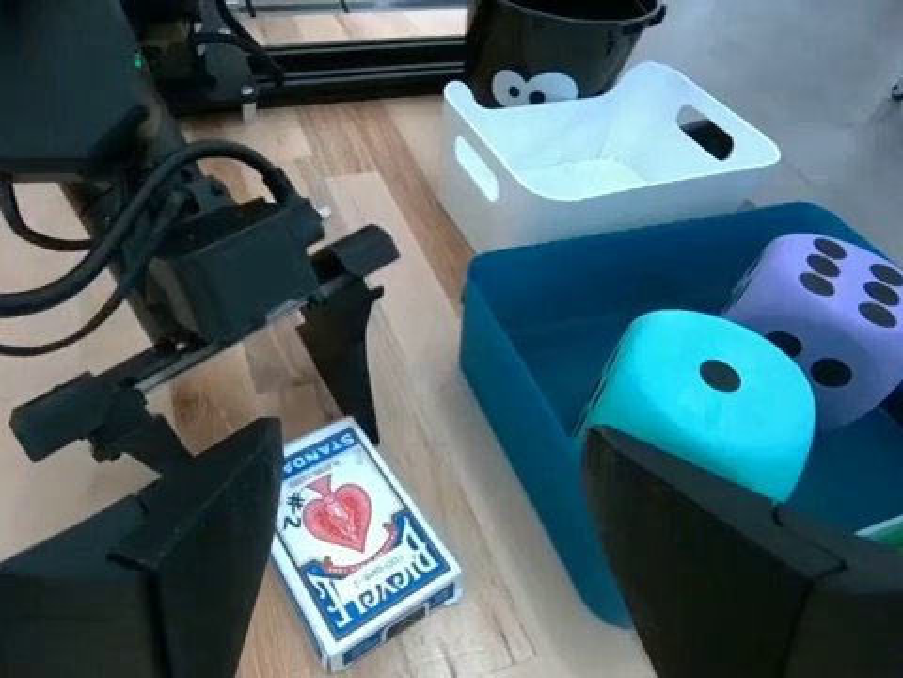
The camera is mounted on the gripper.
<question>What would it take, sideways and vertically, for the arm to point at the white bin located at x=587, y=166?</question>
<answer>Right by 15.8 centimetres; up by 1.5 centimetres.</answer>
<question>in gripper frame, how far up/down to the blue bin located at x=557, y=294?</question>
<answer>Down by 4.6 centimetres.</answer>
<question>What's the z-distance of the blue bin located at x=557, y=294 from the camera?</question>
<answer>36.5 centimetres.</answer>
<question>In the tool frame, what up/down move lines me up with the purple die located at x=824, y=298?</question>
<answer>Down by 2.9 centimetres.</answer>
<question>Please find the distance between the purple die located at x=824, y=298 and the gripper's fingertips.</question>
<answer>28.4 centimetres.</answer>
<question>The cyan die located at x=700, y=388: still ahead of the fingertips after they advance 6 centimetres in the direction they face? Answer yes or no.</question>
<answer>Yes.</answer>
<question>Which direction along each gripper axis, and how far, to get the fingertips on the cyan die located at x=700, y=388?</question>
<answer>Right by 12.3 centimetres; down by 5.2 centimetres; forward by 13.5 centimetres.</answer>
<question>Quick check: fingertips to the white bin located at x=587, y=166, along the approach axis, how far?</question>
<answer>41.4 centimetres.</answer>
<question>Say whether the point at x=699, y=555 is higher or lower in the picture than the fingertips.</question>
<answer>Lower.</answer>
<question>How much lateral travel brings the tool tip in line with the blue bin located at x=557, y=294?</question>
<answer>Right by 9.6 centimetres.</answer>
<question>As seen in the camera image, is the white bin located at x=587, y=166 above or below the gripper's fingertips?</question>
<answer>Above.</answer>
